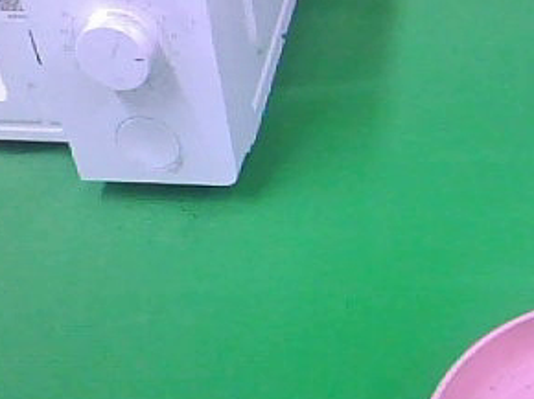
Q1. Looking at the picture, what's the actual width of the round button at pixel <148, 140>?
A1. 1.4 in.

